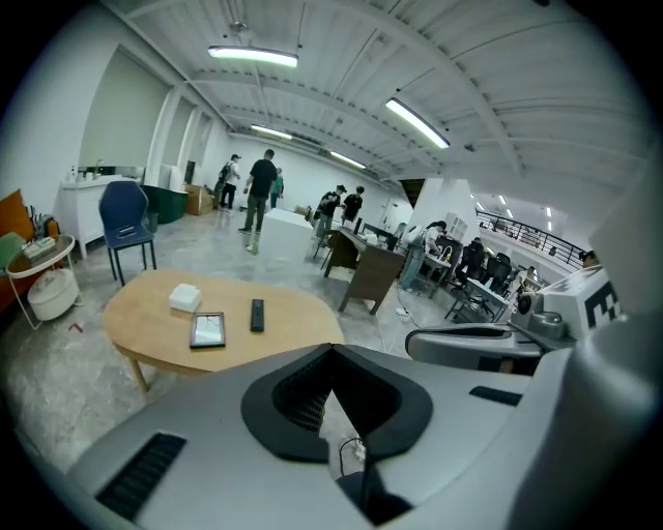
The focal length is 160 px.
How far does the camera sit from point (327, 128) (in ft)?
10.841

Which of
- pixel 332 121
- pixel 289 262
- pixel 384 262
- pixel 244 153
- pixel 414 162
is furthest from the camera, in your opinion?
pixel 244 153

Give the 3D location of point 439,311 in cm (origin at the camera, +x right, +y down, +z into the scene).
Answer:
(197.3, 82.0, 240.8)

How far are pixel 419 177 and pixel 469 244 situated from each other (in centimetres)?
226.2

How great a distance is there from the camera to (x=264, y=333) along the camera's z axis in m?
0.520

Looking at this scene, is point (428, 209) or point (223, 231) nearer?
point (223, 231)

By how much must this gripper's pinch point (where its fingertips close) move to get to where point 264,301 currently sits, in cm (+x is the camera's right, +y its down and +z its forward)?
(-31.1, 11.4, 56.8)

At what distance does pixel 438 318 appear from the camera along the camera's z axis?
211.2 cm

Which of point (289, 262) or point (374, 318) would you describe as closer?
point (374, 318)

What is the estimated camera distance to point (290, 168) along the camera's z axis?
15.140 feet

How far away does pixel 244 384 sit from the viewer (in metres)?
0.055

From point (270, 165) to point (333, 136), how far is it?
7.863 ft

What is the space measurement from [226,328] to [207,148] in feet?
17.795

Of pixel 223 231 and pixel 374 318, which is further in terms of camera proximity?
pixel 223 231

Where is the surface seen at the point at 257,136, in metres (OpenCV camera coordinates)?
(-2.369, -4.233, 3.911)

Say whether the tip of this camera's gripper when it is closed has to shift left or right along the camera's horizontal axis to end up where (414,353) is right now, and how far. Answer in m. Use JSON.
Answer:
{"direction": "right", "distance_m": 0.065}

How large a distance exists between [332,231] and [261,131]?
4.716 m

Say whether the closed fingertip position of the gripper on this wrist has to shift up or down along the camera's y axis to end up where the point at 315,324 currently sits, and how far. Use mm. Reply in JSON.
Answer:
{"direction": "down", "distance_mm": 207}

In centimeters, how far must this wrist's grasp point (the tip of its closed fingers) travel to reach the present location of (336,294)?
180.5

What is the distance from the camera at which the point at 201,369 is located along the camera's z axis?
1.022 feet

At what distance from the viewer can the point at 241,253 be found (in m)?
2.066

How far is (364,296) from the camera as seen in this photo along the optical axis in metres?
1.553

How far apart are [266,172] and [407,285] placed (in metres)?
3.410

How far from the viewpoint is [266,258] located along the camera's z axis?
218.6 centimetres

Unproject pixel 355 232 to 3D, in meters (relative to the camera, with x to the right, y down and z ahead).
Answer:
(0.272, -0.356, 1.620)

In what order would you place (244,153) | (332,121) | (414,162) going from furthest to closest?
(244,153), (414,162), (332,121)

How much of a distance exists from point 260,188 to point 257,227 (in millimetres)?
798
